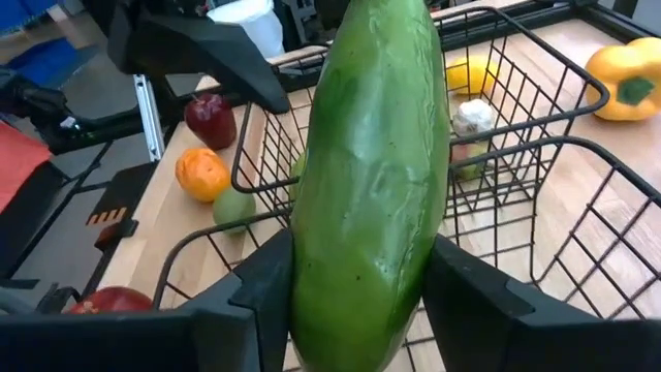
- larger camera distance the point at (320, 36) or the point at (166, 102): the point at (320, 36)
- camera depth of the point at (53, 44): 132 inches
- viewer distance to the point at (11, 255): 75 inches
